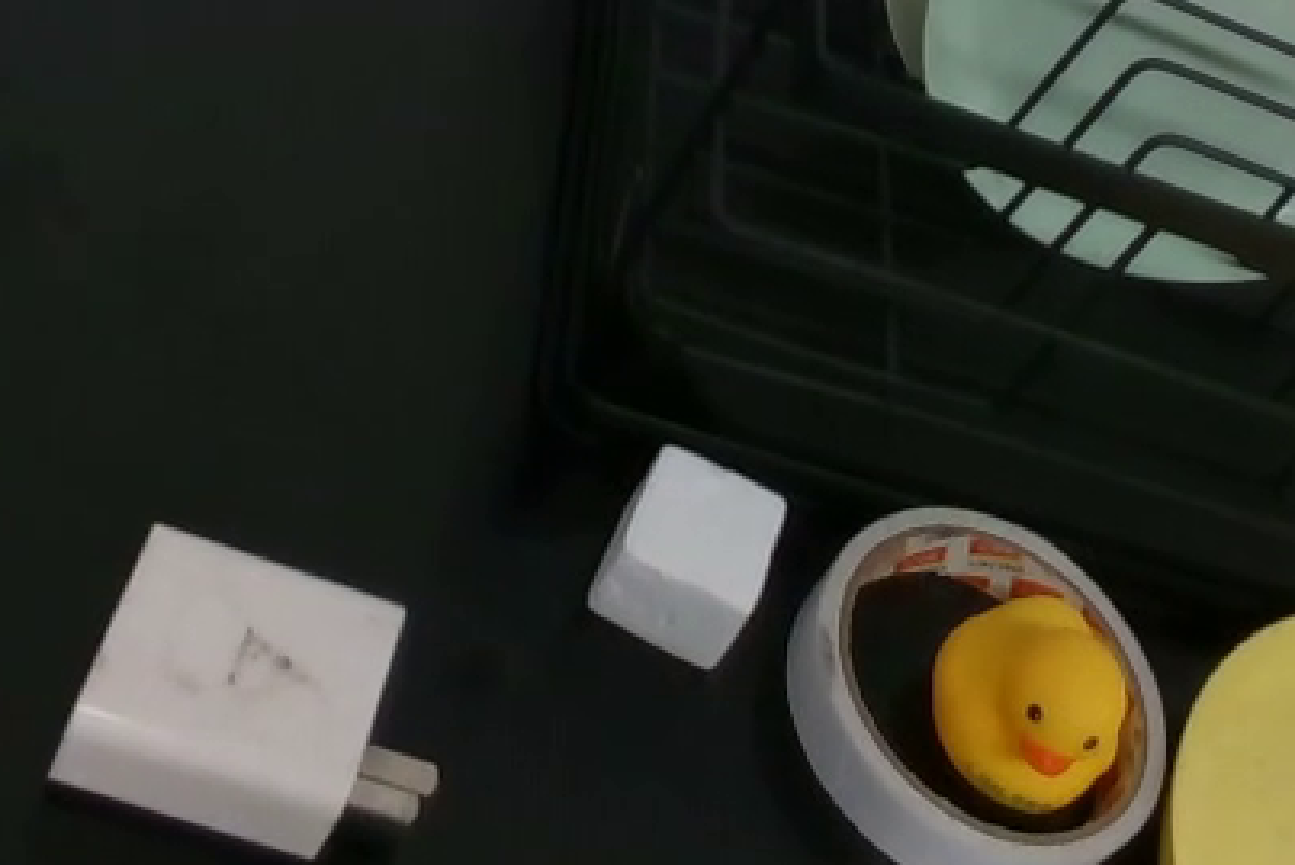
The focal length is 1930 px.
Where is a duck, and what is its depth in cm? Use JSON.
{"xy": [1033, 683], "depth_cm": 44.7}
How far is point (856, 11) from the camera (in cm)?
62.6
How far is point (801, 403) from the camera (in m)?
0.490
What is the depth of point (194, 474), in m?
0.428
